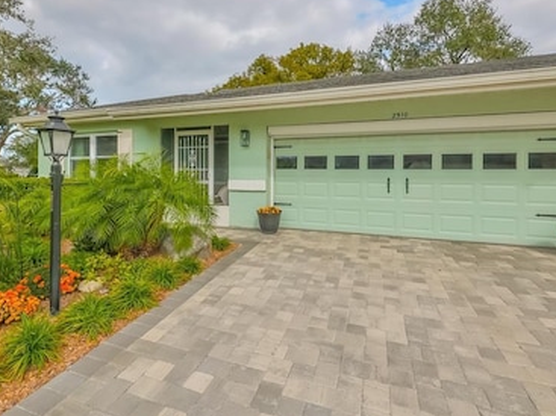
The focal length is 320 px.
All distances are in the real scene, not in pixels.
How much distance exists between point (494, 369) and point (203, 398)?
6.31 feet

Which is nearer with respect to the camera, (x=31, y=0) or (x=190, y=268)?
(x=190, y=268)

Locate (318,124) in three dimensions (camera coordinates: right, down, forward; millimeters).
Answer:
(755, -1661, 6185)

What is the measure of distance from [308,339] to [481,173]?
15.0 feet

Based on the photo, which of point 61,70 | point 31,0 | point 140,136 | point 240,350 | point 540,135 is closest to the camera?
point 240,350

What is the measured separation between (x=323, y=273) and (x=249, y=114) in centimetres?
376

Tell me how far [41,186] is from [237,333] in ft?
10.7

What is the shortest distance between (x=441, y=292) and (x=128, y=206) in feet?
12.2

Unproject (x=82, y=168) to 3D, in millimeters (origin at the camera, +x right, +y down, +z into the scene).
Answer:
(-2778, -583, 4352)

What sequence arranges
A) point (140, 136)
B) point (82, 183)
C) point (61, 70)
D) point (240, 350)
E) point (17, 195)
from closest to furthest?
point (240, 350)
point (17, 195)
point (82, 183)
point (140, 136)
point (61, 70)

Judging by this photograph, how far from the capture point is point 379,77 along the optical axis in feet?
23.1

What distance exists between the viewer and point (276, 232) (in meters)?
6.37

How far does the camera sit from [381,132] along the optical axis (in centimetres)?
590

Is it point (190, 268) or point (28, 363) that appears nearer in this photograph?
point (28, 363)

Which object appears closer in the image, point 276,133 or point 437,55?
point 276,133

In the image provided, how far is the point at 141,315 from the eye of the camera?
2997 millimetres

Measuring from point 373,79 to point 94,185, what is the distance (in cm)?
592

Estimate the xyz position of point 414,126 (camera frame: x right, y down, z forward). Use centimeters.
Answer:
(235, -148, 571)

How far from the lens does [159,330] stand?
2749 millimetres

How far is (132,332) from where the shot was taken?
2.71 metres

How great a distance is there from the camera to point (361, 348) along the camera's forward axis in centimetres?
260

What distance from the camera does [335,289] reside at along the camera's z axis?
368cm

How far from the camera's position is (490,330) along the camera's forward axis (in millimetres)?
2884
